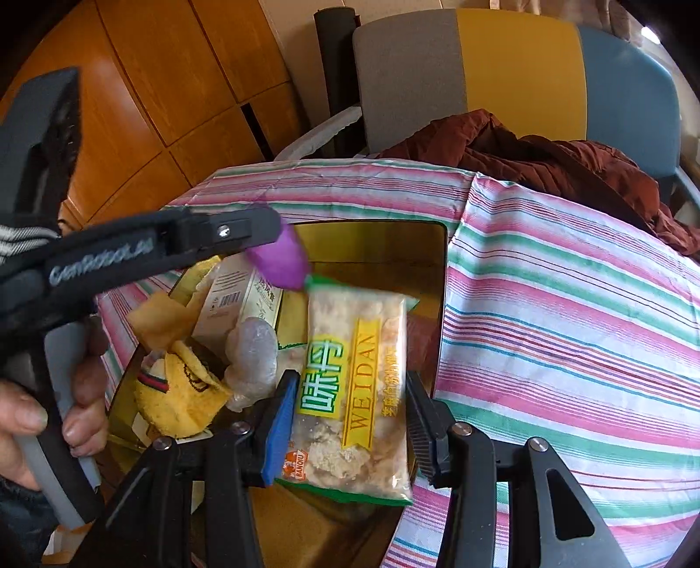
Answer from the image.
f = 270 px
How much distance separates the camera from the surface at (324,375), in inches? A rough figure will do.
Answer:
roughly 4 inches
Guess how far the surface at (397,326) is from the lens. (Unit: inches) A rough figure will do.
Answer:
roughly 5 inches
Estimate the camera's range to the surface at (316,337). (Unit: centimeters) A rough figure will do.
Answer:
roughly 11 centimeters
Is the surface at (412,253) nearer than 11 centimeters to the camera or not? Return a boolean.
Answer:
false
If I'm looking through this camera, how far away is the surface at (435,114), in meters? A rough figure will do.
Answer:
roughly 0.65 meters
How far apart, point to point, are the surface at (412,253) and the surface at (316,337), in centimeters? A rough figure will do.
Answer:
roughly 14 centimeters
